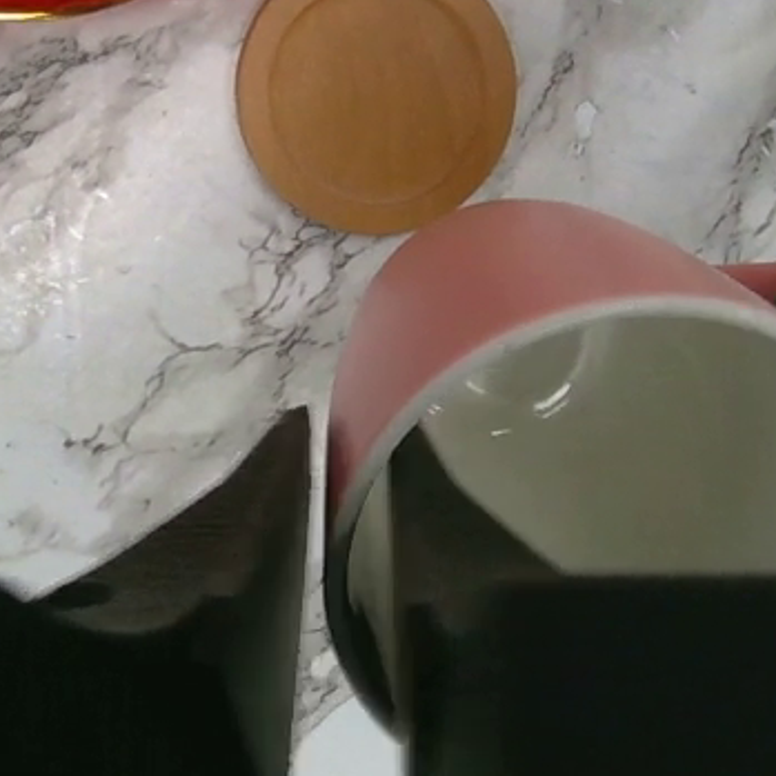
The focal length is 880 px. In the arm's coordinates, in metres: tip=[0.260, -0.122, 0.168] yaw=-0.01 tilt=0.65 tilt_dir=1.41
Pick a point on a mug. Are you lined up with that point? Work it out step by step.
Mug: at (612, 388)
Spot straight below the gripper: (318, 273)
Gap right in the picture ≈ 0.059 m
Gap up in the picture ≈ -0.004 m
Picture right, in the arm's axes = (cos(yaw), sin(yaw)) = (cos(-0.01), sin(-0.01)) = (1.000, -0.010)
Picture up, in the arm's axes = (-sin(yaw), cos(yaw)) = (0.010, 1.000)
Move = gap right × picture right + gap up × picture up = 0.059 × (1.000, -0.010) + (-0.004) × (0.010, 1.000) = (0.059, -0.005) m
Target = tip + move = (0.260, -0.122) + (0.059, -0.005) = (0.319, -0.127) m
Length of the move = √(0.059² + (-0.005)²) = 0.059 m
Lined up (within 0.02 m)? 0.059 ≥ 0.02, so no
